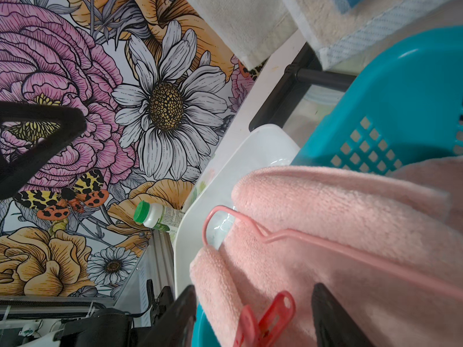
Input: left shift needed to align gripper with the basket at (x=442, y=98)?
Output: no
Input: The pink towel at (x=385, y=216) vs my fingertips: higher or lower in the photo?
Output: In the photo, the pink towel at (x=385, y=216) appears higher than the fingertips.
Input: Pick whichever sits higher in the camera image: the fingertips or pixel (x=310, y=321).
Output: In the camera image, the fingertips appear higher than pixel (x=310, y=321).
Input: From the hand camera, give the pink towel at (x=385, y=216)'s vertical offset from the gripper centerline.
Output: Moving 3.5 centimetres up aligns it.
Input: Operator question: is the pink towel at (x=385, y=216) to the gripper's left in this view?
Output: no
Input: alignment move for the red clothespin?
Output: I'd say 0.1 centimetres right and 2.9 centimetres down.
